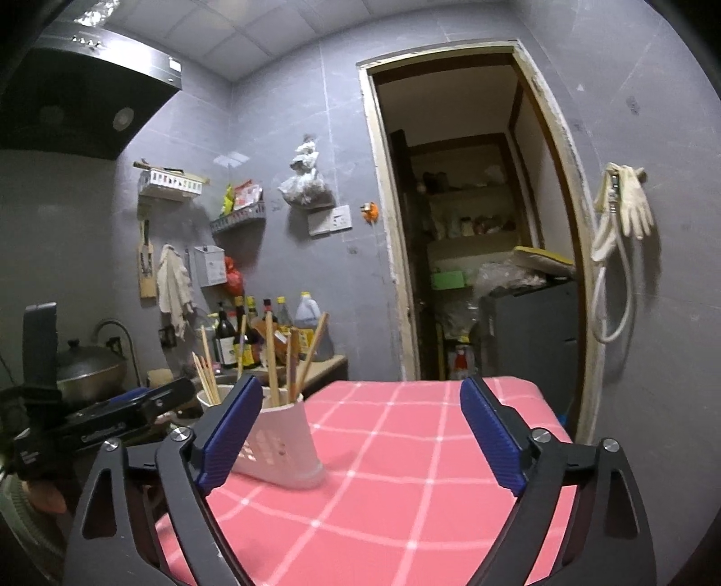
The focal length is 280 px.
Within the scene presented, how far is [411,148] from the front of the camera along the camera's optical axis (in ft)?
6.81

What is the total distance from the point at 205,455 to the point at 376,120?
1142 millimetres

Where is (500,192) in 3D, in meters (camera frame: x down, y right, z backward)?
(-0.874, 1.146, -1.897)

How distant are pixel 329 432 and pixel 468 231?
6.530 ft

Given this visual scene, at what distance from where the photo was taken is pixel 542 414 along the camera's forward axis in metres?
0.35

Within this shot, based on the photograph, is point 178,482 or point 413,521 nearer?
point 178,482

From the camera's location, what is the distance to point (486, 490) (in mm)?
243

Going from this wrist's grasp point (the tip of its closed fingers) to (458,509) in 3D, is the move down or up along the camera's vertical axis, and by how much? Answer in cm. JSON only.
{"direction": "down", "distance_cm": 19.2}

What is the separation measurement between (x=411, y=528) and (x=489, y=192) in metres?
2.28

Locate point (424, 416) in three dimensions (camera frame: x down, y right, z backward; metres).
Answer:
(0.202, 0.116, -0.448)

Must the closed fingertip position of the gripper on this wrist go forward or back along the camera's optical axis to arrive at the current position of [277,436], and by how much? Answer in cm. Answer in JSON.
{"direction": "forward", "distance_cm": 16.7}

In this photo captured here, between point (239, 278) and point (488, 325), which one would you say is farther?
point (488, 325)

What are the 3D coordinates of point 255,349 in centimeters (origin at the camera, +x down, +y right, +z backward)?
(17.7, -37.7, -96.5)

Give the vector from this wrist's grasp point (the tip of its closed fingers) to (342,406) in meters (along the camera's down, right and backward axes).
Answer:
(0.175, -0.032, -0.398)

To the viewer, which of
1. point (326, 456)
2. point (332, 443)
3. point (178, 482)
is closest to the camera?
point (178, 482)

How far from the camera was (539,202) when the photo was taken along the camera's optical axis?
152.2 centimetres

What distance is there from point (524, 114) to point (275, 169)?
61.28 inches

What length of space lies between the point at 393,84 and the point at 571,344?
5.787 ft

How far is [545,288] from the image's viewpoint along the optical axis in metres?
1.09

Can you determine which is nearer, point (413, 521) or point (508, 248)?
point (413, 521)

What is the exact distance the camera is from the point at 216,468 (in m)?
0.07

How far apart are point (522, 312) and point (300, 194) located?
1071 millimetres

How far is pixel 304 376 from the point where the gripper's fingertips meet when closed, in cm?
21.6

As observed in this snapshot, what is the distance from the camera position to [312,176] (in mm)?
931

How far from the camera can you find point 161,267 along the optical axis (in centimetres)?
82.4

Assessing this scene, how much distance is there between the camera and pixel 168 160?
847 millimetres

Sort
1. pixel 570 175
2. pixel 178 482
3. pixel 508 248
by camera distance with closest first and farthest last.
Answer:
pixel 178 482 → pixel 570 175 → pixel 508 248
